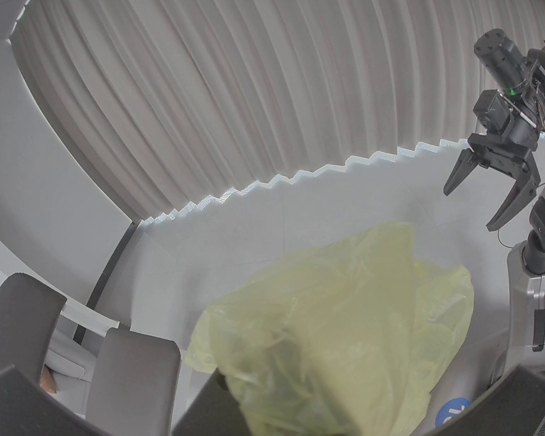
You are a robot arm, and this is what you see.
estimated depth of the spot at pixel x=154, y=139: 116 centimetres
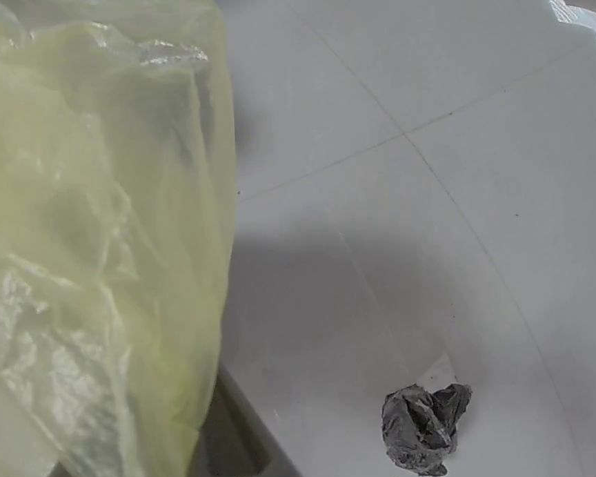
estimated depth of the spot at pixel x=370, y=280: 54 centimetres
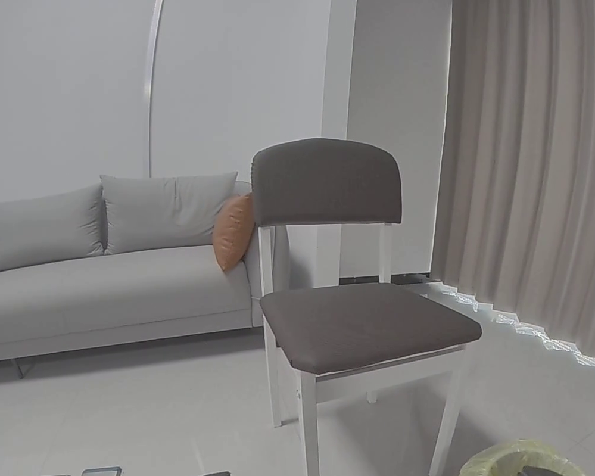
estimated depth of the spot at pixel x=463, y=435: 70 centimetres
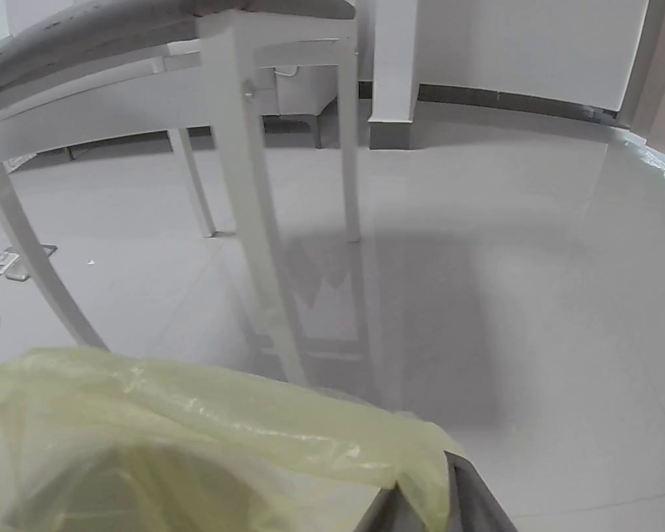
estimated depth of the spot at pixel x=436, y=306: 55 centimetres
